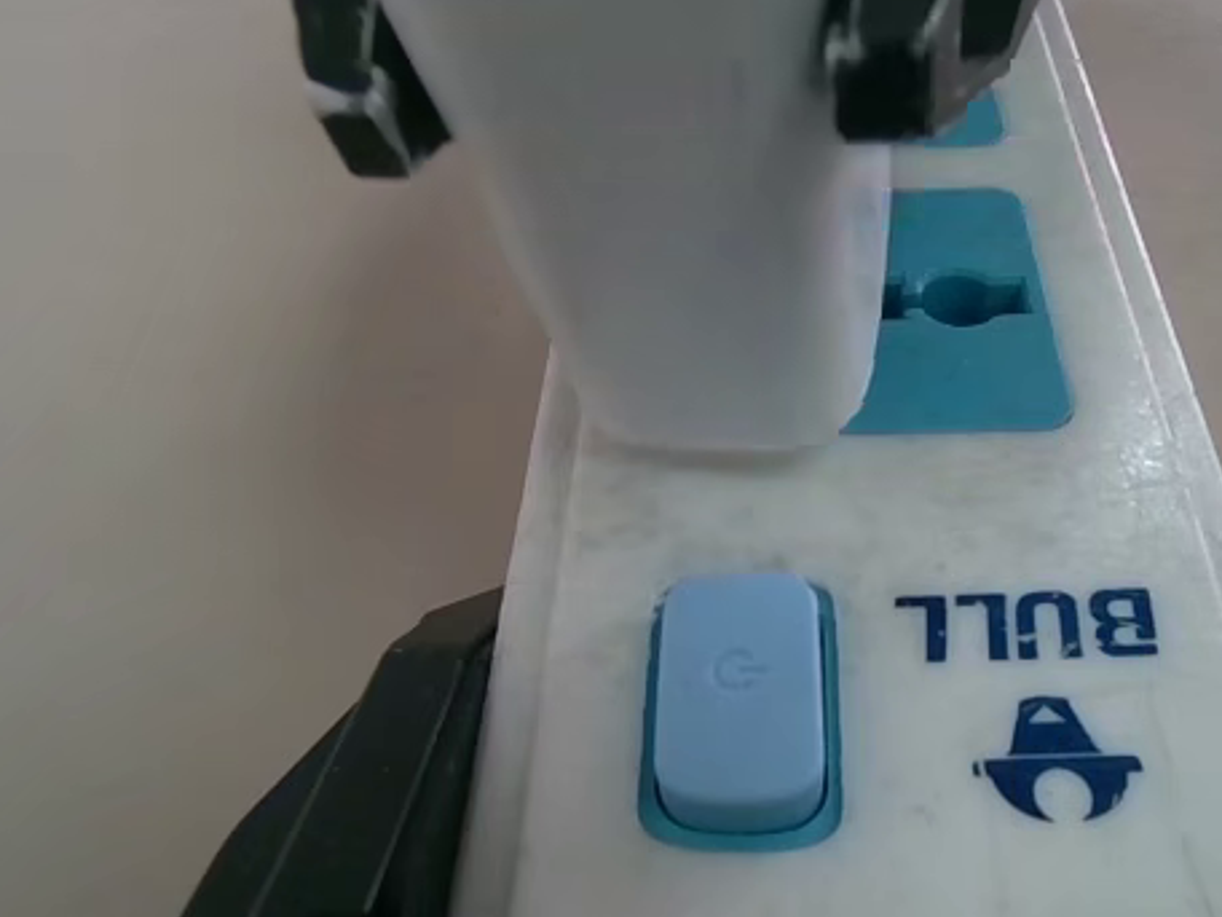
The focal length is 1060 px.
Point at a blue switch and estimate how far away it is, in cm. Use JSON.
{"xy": [738, 773], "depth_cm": 6.8}
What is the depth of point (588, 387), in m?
0.083
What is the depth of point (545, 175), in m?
0.061
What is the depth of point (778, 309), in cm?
7.4
